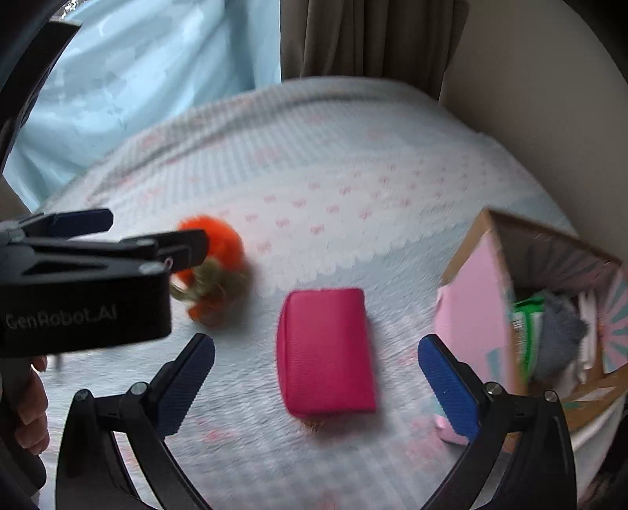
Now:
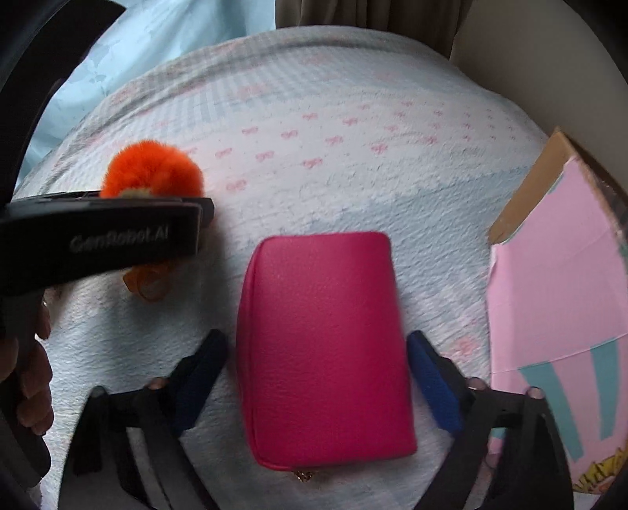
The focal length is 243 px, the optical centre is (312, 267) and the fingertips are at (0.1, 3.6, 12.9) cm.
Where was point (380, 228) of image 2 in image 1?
[361, 279]
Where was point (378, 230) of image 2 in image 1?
[358, 283]
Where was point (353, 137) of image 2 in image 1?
[346, 205]
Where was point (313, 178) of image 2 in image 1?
[318, 242]
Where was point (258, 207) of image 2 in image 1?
[280, 264]
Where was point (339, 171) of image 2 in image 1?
[335, 235]
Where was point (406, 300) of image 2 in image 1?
[376, 325]
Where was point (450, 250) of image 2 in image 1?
[410, 291]
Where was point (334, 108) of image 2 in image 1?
[333, 177]
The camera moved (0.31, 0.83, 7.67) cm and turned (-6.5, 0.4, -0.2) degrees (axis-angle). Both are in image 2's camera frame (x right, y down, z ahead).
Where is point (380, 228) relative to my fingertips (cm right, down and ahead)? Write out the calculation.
Same point in image 1: (361, 279)
Lens distortion: small
With the camera's turn undone = (361, 279) rotated by (6.5, -0.4, 0.2) degrees = (359, 252)
Parallax in y = 252 - 228 = 24 px
Pixels from centre = 252 - 267 = -15 px
Depth = (focal length * move down - pixels from centre * move ahead) / parallax = (243 * 0.83 - (-15) * 7.67) / 24 = (201.69 - (-115.05)) / 24 = 316.74 / 24 = 13.2 cm
Right of the camera = (x - centre x) * depth / focal length = (380 - 312) * 13.2 / 243 = 3.7 cm
Down from the camera = (y - centre y) * depth / focal length = (228 - 267) * 13.2 / 243 = -2.1 cm
Offset = (right, down, depth) - fingertips = (3.7, -2.1, 13.2) - (0.1, 3.6, 12.9) = (3.6, -5.7, 0.3) cm
Between the fingers? no
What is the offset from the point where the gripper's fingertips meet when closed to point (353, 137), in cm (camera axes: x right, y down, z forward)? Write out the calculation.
Same point in image 1: (346, 205)
Lens distortion: too large to triangulate
Estimated depth ~ 17.3 cm
Right of the camera ~ 3.2 cm
Down from the camera ~ -10.5 cm
Offset = (right, down, depth) - fingertips = (3.2, -10.5, 17.3) - (0.1, 3.6, 12.9) = (3.1, -14.1, 4.4) cm
Between the fingers? no
